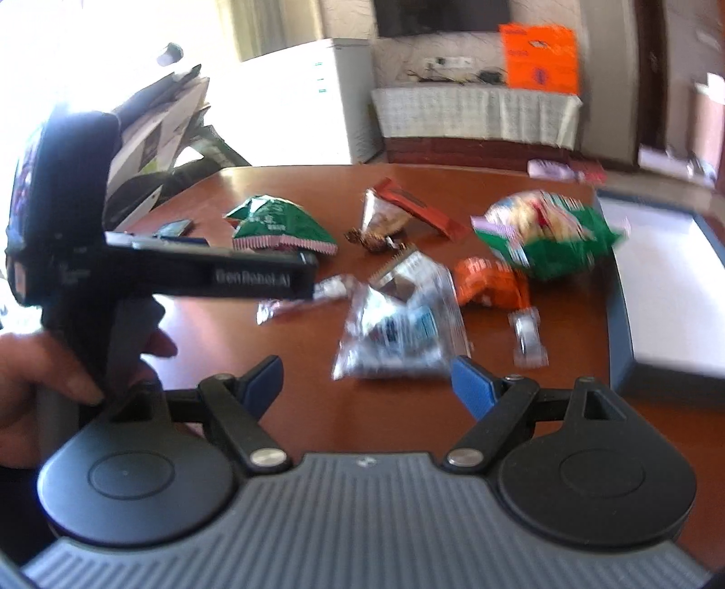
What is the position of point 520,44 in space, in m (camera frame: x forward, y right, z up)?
(1.307, 0.787, 1.204)

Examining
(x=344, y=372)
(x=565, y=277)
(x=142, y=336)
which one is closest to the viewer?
(x=142, y=336)

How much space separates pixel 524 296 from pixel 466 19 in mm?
2162

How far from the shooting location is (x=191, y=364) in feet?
0.841

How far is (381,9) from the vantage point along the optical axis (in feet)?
5.711

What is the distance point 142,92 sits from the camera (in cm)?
83.3

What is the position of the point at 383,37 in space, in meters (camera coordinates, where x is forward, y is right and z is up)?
(1.900, 0.094, 1.649)

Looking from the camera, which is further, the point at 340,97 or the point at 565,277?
the point at 340,97

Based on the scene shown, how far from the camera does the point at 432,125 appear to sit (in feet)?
5.993

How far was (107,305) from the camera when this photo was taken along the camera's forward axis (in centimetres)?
11.4

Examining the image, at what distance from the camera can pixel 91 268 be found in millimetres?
101

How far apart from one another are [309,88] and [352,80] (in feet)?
0.880

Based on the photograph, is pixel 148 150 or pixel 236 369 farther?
pixel 148 150

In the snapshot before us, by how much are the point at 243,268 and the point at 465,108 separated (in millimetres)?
1896

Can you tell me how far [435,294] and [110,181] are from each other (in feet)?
3.477

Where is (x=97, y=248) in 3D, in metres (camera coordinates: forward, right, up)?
(0.101, -0.109, 0.011)

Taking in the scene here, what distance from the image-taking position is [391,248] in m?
0.359

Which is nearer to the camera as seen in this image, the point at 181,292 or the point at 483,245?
the point at 181,292

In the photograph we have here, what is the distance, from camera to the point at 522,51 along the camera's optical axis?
133.3 cm

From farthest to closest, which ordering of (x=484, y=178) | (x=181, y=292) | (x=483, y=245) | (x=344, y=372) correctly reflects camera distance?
(x=484, y=178) → (x=483, y=245) → (x=344, y=372) → (x=181, y=292)

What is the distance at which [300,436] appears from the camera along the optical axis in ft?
0.643

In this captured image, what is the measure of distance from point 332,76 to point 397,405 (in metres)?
1.900

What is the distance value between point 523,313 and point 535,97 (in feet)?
5.642
